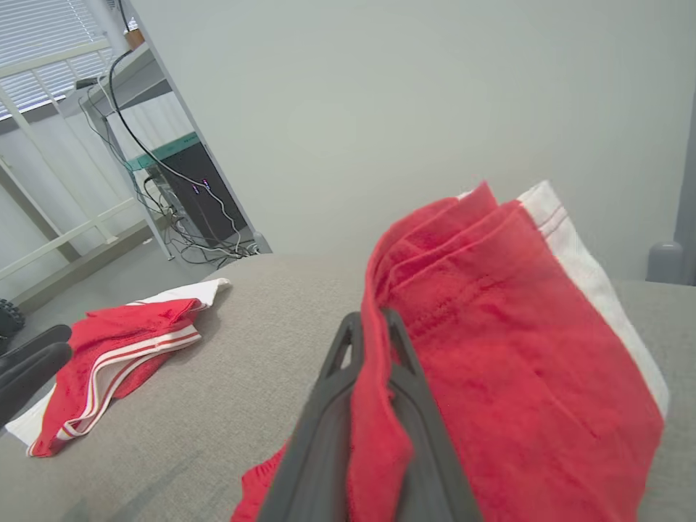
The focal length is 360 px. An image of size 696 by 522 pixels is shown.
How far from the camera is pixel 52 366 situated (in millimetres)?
166

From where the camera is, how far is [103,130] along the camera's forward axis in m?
1.62

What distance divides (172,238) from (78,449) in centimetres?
194.5

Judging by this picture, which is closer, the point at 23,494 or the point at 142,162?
the point at 23,494

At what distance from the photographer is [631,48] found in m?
0.39

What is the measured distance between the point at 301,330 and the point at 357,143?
1.489 feet

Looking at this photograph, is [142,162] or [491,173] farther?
[142,162]

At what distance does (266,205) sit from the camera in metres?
0.98

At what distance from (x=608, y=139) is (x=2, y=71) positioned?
294.9cm

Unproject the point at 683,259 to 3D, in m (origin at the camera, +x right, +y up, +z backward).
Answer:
(0.464, 0.003, -0.463)

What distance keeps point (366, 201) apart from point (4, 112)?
2.51 metres

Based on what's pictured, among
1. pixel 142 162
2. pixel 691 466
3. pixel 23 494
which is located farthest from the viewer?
pixel 142 162

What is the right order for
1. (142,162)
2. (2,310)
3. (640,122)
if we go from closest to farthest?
1. (640,122)
2. (142,162)
3. (2,310)

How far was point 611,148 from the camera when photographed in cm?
45.3

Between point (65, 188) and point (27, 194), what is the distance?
0.19m

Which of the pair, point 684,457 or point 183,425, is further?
point 183,425

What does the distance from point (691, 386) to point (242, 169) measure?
0.96m

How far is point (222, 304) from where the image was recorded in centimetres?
47.2

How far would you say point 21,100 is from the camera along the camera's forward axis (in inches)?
84.62

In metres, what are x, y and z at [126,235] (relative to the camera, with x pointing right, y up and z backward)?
(-1.499, 0.165, -2.490)

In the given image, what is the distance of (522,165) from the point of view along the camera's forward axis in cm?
53.4

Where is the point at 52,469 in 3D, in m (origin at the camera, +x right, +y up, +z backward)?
(-0.271, -0.190, -0.314)

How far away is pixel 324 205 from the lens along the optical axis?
852 mm
